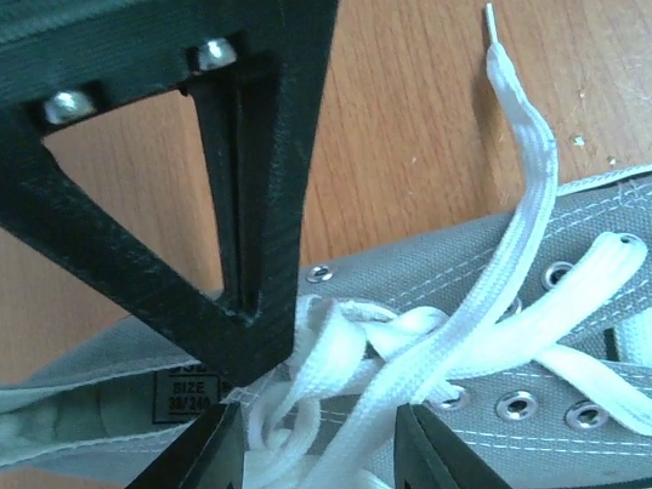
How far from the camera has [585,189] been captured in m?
0.137

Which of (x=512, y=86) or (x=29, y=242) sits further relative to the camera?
(x=512, y=86)

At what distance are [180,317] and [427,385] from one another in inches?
2.11

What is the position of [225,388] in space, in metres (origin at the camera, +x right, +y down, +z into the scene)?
(-0.035, 0.051, 0.164)

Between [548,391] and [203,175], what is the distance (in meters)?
0.150

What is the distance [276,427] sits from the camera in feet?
0.370

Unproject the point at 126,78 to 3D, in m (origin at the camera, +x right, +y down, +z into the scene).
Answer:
(-0.026, -0.021, 0.061)

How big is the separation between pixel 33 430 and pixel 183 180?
0.108 m

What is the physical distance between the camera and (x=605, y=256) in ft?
0.356

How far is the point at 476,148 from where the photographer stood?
0.175 m

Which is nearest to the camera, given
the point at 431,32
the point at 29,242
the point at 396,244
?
the point at 29,242

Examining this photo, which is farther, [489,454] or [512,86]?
[512,86]

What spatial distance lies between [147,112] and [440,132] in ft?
0.414

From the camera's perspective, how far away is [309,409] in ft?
0.354

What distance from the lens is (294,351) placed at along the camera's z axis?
0.351ft

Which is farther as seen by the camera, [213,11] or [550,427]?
[550,427]

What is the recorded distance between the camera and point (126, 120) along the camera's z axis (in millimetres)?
212

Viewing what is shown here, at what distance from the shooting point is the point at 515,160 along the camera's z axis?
0.561 ft

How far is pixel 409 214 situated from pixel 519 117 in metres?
0.050

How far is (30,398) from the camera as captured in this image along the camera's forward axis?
125 mm

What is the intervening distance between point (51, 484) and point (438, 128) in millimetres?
213

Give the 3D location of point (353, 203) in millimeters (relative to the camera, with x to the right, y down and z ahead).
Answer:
(11, -16, 182)

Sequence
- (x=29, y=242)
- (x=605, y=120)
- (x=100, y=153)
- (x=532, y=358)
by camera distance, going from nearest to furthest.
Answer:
1. (x=29, y=242)
2. (x=532, y=358)
3. (x=605, y=120)
4. (x=100, y=153)
